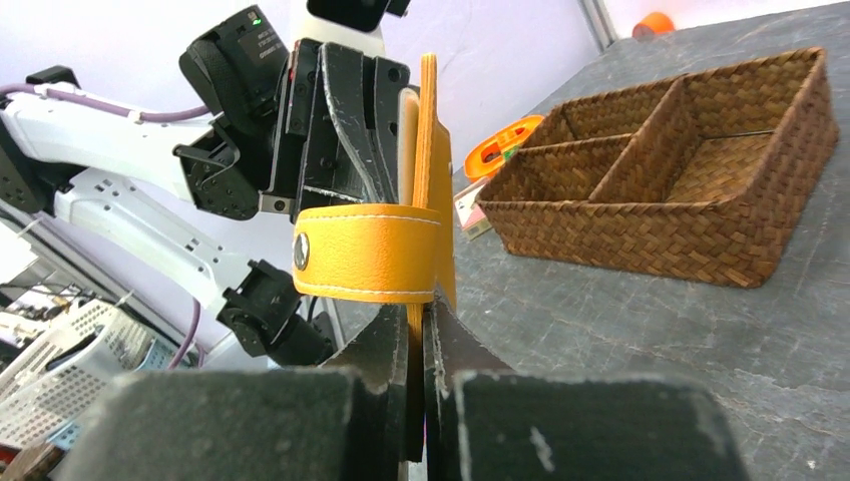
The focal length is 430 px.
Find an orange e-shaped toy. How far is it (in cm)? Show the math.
Location: (501, 144)
Endpoints: (466, 175), (539, 115)
Apparent size = √((539 − 466)² + (175 − 115)²) = 94 px
Real size ≈ 14.8 cm
Distance from the camera = focal length × real size / apparent size = 430 × 14.8 / 94 = 67.7 cm
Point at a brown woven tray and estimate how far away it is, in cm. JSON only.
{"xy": [651, 230], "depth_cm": 32.2}
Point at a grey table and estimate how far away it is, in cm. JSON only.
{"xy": [621, 351], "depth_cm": 32.5}
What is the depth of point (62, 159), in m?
0.391
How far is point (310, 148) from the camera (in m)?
0.228
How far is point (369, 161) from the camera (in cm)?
20.4
